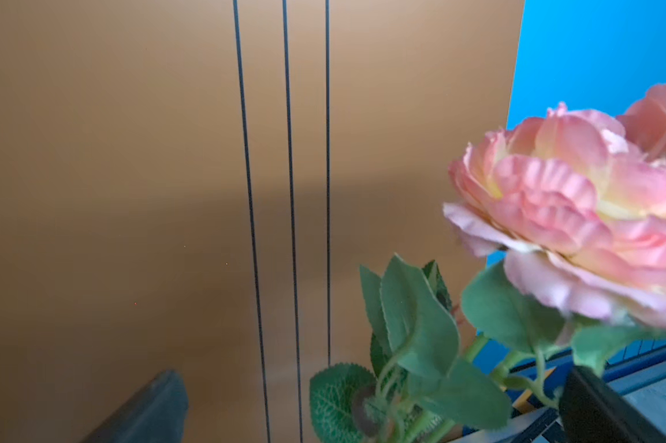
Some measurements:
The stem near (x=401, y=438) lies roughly 0.07 m from the fingertips.
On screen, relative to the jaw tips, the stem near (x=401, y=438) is lower.
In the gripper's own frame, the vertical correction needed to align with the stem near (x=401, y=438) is 0.06 m down.
